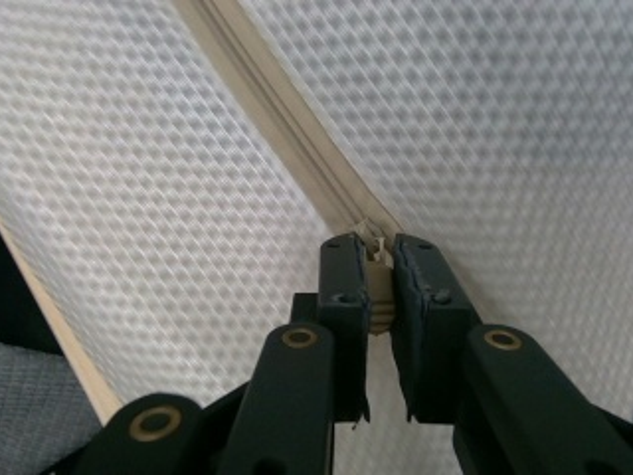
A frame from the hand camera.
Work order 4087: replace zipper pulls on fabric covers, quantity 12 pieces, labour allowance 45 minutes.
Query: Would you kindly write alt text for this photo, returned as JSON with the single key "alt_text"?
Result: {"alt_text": "A black robotic gripper grasping a beige zipper pull on white textured fabric."}
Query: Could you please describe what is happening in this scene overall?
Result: A black two-fingered gripper is holding the pull tab of a beige zipper. The zipper runs diagonally across a pale, textured fabric. A dark area and some grey material can be seen at the lower left.
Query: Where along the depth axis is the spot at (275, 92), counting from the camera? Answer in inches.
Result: Depth: 4.7 inches.
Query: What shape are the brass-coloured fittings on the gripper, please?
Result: They are round and ring-shaped.
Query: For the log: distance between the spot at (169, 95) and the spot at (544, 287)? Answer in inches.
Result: Around 5.2 inches, point to point.
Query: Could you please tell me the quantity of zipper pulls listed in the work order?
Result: The work order lists 12 pieces.
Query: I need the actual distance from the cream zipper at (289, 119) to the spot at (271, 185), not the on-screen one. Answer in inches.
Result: 0.7 inches or so.
